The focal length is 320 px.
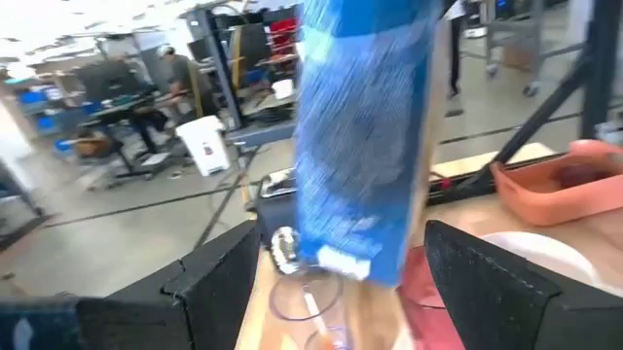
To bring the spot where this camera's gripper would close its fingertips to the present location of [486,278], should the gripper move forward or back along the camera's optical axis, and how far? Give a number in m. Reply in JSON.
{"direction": "back", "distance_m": 0.036}

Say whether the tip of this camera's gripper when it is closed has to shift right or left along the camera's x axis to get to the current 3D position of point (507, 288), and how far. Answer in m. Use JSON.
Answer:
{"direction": "right", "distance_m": 0.031}

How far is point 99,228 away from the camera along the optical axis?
3.100 m

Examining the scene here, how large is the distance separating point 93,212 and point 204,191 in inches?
54.68

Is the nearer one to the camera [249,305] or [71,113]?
[249,305]

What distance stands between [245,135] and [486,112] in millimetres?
2893

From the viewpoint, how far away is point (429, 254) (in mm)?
102

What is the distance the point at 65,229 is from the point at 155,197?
0.950 metres

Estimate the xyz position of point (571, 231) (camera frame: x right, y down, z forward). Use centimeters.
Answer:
(42.9, 9.0, 51.9)

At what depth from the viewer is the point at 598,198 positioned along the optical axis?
518 millimetres

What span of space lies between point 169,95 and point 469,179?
4.351m

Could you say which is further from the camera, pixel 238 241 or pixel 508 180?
pixel 508 180

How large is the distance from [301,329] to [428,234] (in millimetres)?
287

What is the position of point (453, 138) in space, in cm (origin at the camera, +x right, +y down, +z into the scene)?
(125.7, -35.8, 284.6)

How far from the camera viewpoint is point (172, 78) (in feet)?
13.350

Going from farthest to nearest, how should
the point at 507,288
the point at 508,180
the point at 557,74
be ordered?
the point at 557,74
the point at 508,180
the point at 507,288

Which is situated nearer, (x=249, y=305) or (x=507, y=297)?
(x=507, y=297)

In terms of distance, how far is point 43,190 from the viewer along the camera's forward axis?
4424mm

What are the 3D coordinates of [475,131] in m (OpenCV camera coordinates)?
(1.462, -0.420, 2.844)

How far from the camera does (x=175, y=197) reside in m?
3.273

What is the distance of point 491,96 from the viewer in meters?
3.468

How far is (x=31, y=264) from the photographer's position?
277.3 cm

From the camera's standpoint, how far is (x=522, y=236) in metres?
0.458

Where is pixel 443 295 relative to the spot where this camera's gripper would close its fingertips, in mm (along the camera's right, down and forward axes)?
(29, 16, -16)

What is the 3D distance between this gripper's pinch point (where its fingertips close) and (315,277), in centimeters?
31.2

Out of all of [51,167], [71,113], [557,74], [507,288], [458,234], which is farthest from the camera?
[51,167]

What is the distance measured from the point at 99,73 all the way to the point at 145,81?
0.567m
